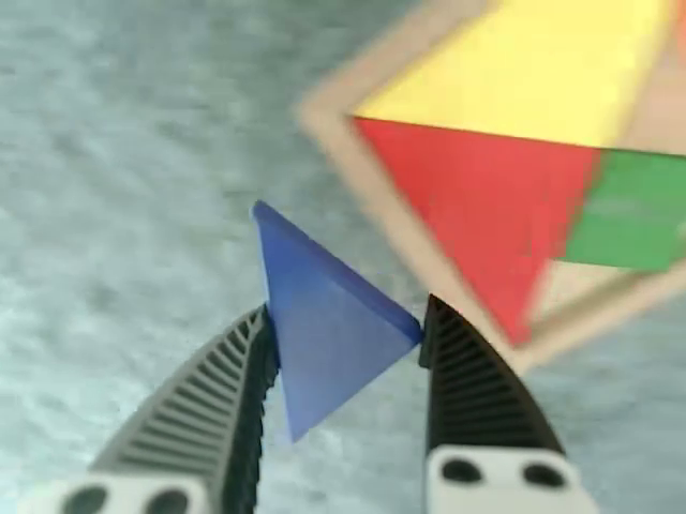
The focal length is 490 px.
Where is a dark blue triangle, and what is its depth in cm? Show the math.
Location: (327, 333)
Edge pixels: (271, 322), (392, 300)
Size in the image = √((392 - 271)² + (322 - 300)²) = 123 px
Actual size ≈ 2.9 cm
Depth = focal length × actual size / size in the image = 490 × 2.9 / 123 = 11.6 cm
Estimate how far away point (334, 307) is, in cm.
11.2
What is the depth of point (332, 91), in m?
0.127
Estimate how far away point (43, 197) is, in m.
0.150
